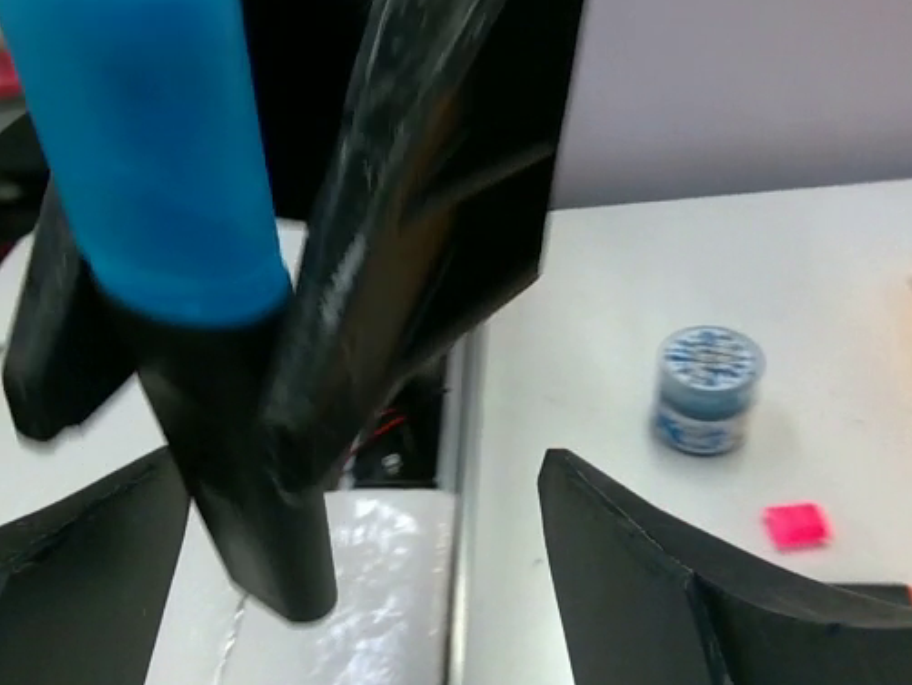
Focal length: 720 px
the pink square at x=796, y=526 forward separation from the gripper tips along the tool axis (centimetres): 13.6
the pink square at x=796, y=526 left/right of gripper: right
